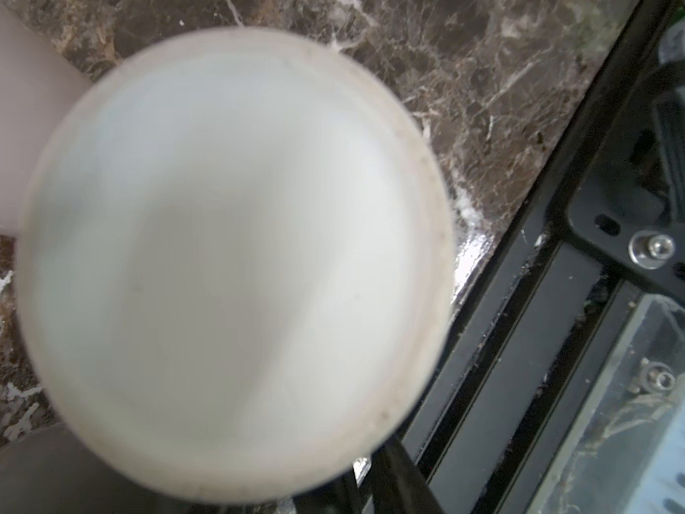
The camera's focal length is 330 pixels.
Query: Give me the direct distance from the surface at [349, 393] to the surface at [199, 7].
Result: Looks like 18.9cm.
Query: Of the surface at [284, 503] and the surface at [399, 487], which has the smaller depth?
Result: The surface at [399, 487] is in front.
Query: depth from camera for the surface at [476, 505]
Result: That's 14.6cm.
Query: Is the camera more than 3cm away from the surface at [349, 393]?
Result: Yes
